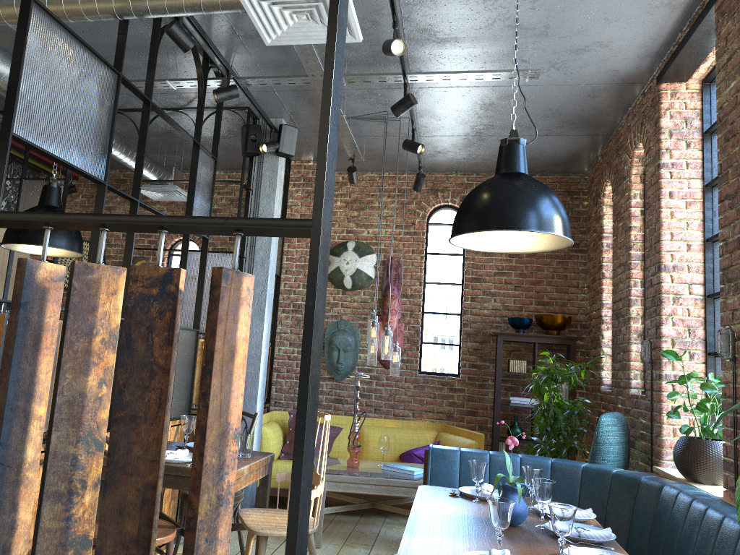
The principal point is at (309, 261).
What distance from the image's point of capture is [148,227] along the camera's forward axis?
0.71 meters

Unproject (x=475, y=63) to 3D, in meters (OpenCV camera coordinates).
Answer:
(1.11, -1.32, 4.26)

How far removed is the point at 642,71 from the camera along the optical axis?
419 cm

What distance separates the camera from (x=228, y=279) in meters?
0.66

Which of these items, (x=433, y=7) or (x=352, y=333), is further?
(x=352, y=333)

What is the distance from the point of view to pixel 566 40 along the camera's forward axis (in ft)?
12.8

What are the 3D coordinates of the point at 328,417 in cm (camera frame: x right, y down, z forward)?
(10, 83, 338)

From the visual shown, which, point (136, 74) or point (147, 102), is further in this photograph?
point (136, 74)

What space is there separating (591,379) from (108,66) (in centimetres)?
485

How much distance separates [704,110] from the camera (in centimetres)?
399

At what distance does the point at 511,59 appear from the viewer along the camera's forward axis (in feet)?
13.7

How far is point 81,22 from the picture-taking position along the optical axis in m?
4.13

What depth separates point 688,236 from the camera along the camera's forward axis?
3.90m

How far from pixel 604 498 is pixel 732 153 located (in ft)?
6.12

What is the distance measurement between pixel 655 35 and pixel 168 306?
158 inches

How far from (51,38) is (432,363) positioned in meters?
4.85

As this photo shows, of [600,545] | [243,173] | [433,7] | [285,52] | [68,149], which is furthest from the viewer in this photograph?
[243,173]

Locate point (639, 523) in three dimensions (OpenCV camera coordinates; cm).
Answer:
(165, 131, 317)

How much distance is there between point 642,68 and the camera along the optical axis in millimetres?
4156

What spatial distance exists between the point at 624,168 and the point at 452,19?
6.65ft

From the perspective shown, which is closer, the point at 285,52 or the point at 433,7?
the point at 433,7

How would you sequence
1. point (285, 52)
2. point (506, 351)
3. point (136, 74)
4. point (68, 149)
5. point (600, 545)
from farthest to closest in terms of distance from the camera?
point (506, 351) → point (136, 74) → point (285, 52) → point (68, 149) → point (600, 545)

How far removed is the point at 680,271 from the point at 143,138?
3.31 m
